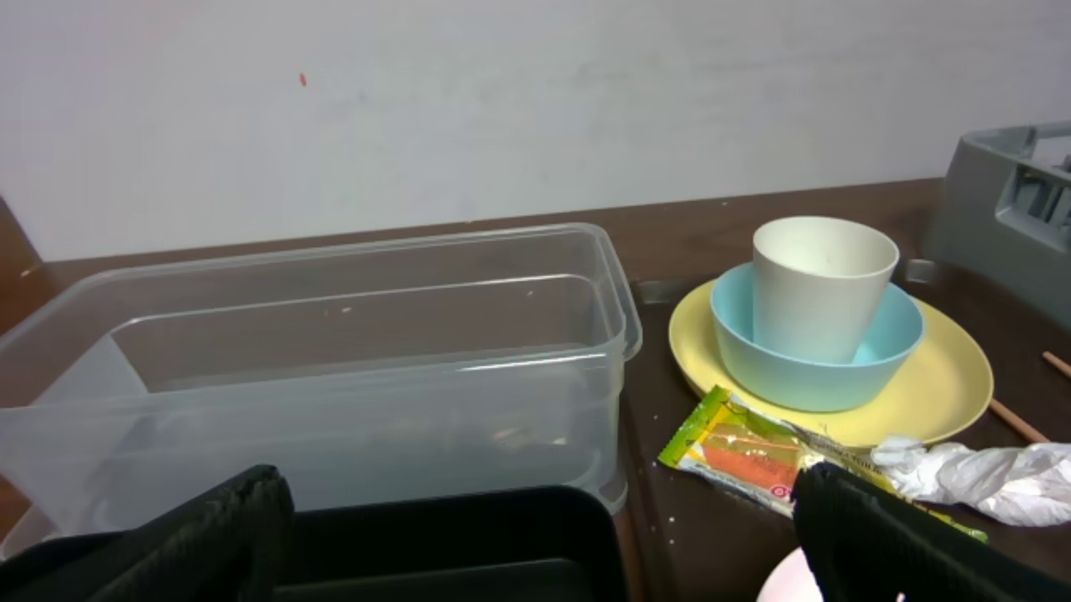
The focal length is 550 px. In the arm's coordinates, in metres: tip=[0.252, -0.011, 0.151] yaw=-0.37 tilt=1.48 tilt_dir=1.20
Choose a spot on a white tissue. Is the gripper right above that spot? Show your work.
White tissue: at (1013, 482)
Going straight down, the gripper lands: below the image
Error right in the image ≈ 0.204 m
Error up in the image ≈ 0.099 m
Image right, in the arm's axes = (cos(yaw), sin(yaw)) = (cos(-0.37), sin(-0.37)) = (0.932, -0.362)
Image up, in the arm's axes = (-sin(yaw), cos(yaw)) = (0.362, 0.932)
Move = error right · image right + error up · image up = 0.204 · (0.932, -0.362) + 0.099 · (0.362, 0.932) = (0.226, 0.018) m
Target = tip + move = (0.252, -0.011) + (0.226, 0.018) = (0.478, 0.007) m
Length of the move = √(0.226² + 0.018²) = 0.227 m
Lined up (within 0.02 m)? 0.227 ≥ 0.02, so no
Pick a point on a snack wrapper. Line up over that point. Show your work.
Snack wrapper: at (742, 448)
Going straight down, the gripper lands: below the image
Error right in the image ≈ 0.098 m
Error up in the image ≈ 0.140 m
Image right, in the arm's axes = (cos(yaw), sin(yaw)) = (cos(-0.37), sin(-0.37)) = (0.932, -0.362)
Image up, in the arm's axes = (-sin(yaw), cos(yaw)) = (0.362, 0.932)
Move = error right · image right + error up · image up = 0.098 · (0.932, -0.362) + 0.140 · (0.362, 0.932) = (0.142, 0.095) m
Target = tip + move = (0.252, -0.011) + (0.142, 0.095) = (0.394, 0.084) m
Length of the move = √(0.142² + 0.095²) = 0.171 m
Lined up to begin with (within 0.02 m)? 0.171 ≥ 0.02, so no
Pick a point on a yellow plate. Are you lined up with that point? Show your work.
Yellow plate: at (934, 395)
Going straight down, the gripper lands: below the image
Error right in the image ≈ 0.218 m
Error up in the image ≈ 0.173 m
Image right, in the arm's axes = (cos(yaw), sin(yaw)) = (cos(-0.37), sin(-0.37)) = (0.932, -0.362)
Image up, in the arm's axes = (-sin(yaw), cos(yaw)) = (0.362, 0.932)
Move = error right · image right + error up · image up = 0.218 · (0.932, -0.362) + 0.173 · (0.362, 0.932) = (0.266, 0.082) m
Target = tip + move = (0.252, -0.011) + (0.266, 0.082) = (0.518, 0.071) m
Length of the move = √(0.266² + 0.082²) = 0.278 m
Lined up (within 0.02 m)? 0.278 ≥ 0.02, so no
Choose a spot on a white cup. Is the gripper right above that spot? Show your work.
White cup: at (827, 258)
Going straight down, the gripper lands: below the image
Error right in the image ≈ 0.169 m
Error up in the image ≈ 0.229 m
Image right, in the arm's axes = (cos(yaw), sin(yaw)) = (cos(-0.37), sin(-0.37)) = (0.932, -0.362)
Image up, in the arm's axes = (-sin(yaw), cos(yaw)) = (0.362, 0.932)
Move = error right · image right + error up · image up = 0.169 · (0.932, -0.362) + 0.229 · (0.362, 0.932) = (0.240, 0.152) m
Target = tip + move = (0.252, -0.011) + (0.240, 0.152) = (0.492, 0.141) m
Length of the move = √(0.240² + 0.152²) = 0.284 m
Lined up (within 0.02 m)? 0.284 ≥ 0.02, so no
